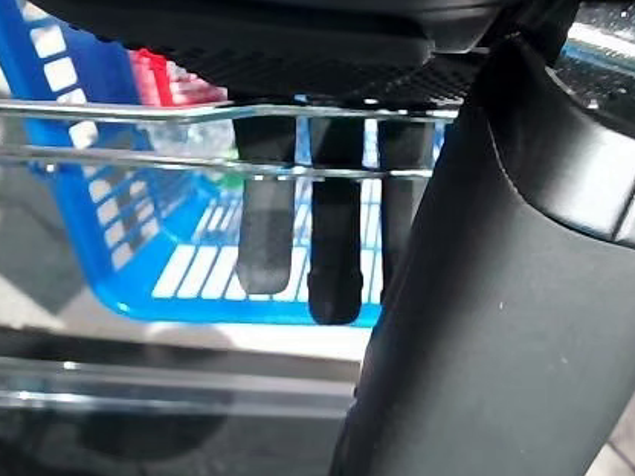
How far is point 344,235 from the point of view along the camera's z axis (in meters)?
0.159

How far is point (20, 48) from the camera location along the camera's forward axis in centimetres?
26.3

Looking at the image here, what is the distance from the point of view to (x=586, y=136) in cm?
5.4

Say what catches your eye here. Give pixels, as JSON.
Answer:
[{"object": "thin wire handle", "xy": [67, 109]}]

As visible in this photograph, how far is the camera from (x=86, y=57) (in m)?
0.314
